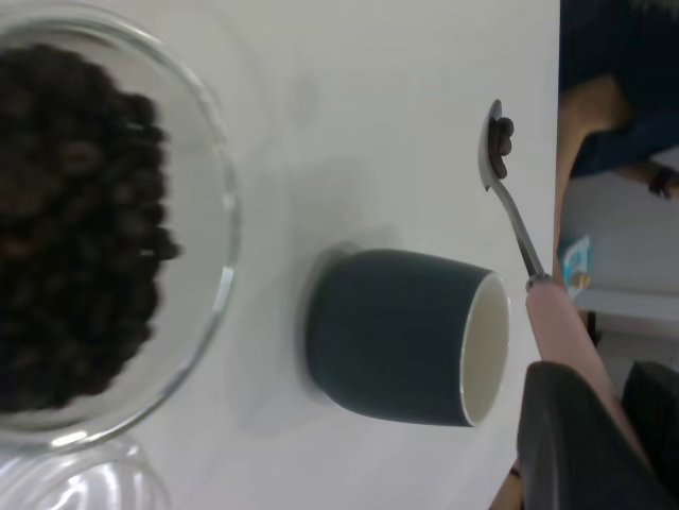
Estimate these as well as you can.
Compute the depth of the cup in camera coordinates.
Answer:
around 0.316 m
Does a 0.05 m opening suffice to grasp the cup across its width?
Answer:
no
